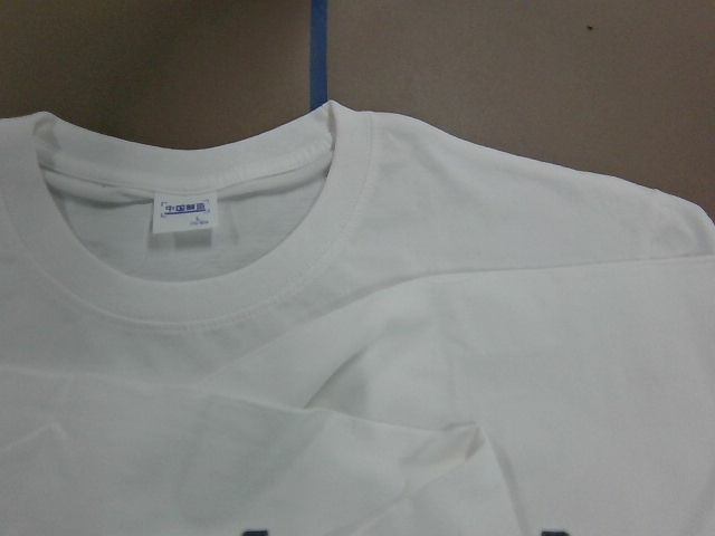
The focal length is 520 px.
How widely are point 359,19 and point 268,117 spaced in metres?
0.094

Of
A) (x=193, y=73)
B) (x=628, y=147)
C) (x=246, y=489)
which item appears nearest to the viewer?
(x=246, y=489)

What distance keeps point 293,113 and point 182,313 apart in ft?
0.419

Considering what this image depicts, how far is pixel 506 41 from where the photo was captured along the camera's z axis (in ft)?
1.100

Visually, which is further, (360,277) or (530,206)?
(530,206)

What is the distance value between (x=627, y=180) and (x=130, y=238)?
283 millimetres

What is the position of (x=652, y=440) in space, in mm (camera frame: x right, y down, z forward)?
(143, 85, 251)

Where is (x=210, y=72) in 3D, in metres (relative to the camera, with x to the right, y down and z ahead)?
(-0.084, -0.110, 0.293)

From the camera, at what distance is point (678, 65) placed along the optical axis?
352 millimetres

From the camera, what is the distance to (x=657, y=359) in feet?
0.878

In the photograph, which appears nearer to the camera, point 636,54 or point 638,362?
point 638,362

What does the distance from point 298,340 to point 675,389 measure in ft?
0.631

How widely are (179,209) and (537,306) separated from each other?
0.190m

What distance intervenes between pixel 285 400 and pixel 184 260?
0.084 meters

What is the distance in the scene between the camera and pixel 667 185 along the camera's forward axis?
31.5 cm

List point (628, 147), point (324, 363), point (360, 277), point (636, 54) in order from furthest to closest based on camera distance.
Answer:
point (636, 54) → point (628, 147) → point (360, 277) → point (324, 363)

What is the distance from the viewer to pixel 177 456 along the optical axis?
0.217 meters

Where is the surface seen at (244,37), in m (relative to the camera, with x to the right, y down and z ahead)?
(-0.068, -0.135, 0.304)

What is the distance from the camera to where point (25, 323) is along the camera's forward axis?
0.230 metres

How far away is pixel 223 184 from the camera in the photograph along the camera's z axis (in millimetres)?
266

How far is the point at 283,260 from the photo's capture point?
258mm

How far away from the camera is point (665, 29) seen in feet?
1.189
